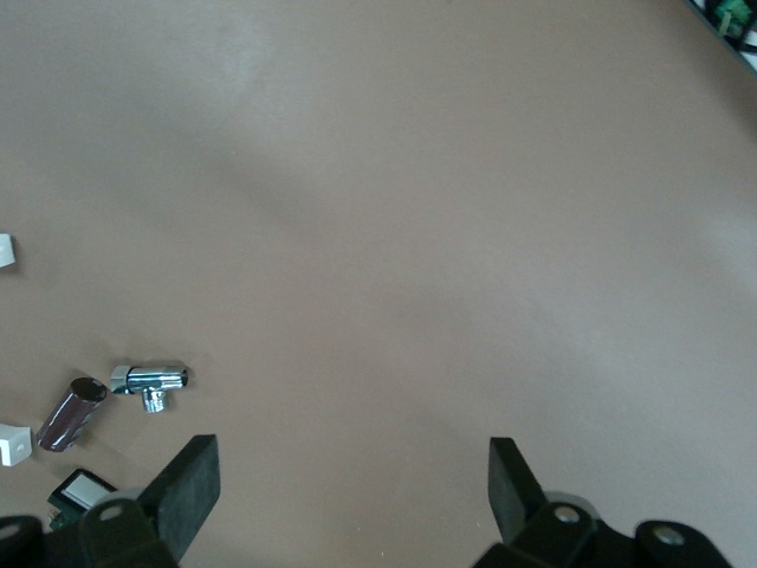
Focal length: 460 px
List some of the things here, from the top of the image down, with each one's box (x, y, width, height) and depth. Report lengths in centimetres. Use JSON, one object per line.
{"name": "white plastic block", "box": [0, 233, 15, 34], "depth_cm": 37.7}
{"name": "chrome pipe fitting", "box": [110, 366, 78, 47], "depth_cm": 38.4}
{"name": "dark brown cylinder", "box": [37, 377, 71, 75], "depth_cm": 38.4}

